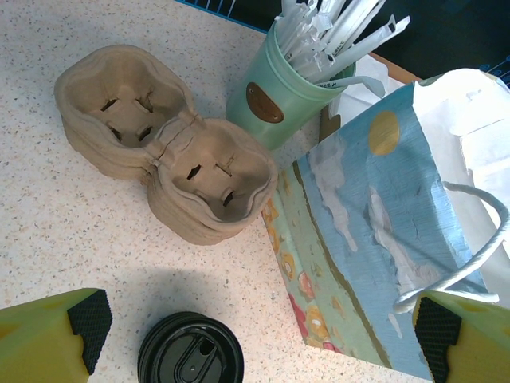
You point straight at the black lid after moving 66mm to the left and 197mm down.
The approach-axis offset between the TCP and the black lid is 128mm.
